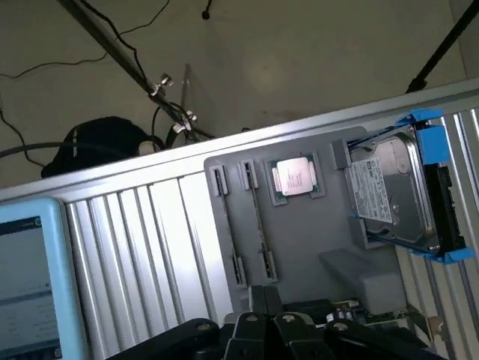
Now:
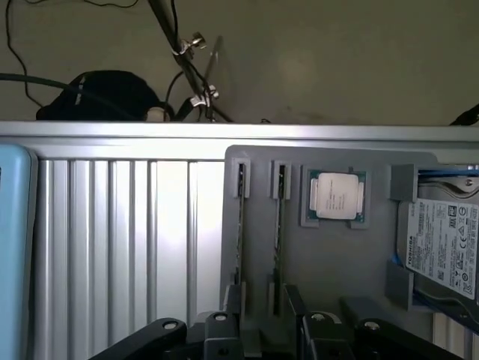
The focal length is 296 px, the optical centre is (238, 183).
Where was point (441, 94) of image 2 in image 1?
[399, 66]
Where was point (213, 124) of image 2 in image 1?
[190, 145]
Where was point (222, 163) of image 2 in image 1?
[203, 173]
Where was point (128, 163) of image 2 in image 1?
[132, 190]
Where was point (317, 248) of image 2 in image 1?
[291, 220]
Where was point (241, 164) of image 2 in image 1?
[215, 170]
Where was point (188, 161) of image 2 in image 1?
[177, 178]
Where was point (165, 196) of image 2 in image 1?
[165, 208]
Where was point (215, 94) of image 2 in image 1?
[194, 118]
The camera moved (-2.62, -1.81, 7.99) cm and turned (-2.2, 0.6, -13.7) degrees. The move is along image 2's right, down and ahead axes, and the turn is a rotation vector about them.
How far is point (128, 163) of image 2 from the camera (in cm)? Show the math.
Match in image 1: (132, 190)
Lens distortion: small
Corrected for the turn = (132, 190) rotated by (2.2, -0.6, 13.7) degrees = (131, 153)
Disparity in y = 153 − 163 = -10 px
Pixels from centre = 153 − 183 = -30 px
Depth = (focal length × move down − pixels from centre × move ahead) ÷ disparity = (296 × (-1.81) − (-30) × 7.99) ÷ (-10) = (-535.76 − (-239.7)) ÷ (-10) = -296.06 ÷ (-10) = 29.6 cm
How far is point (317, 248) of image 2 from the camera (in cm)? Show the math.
Match in image 1: (291, 220)
Lens distortion: small
Corrected for the turn = (291, 220) rotated by (2.2, -0.6, 13.7) degrees = (279, 220)
Disparity in x = 279 − 317 = -38 px
Pixels from centre = 279 − 238 = 41 px
Depth = (focal length × move right − pixels from centre × move ahead) ÷ disparity = (296 × (-2.62) − 41 × 7.99) ÷ (-38) = (-775.52 − 327.59) ÷ (-38) = -1103.11 ÷ (-38) = 29.0 cm
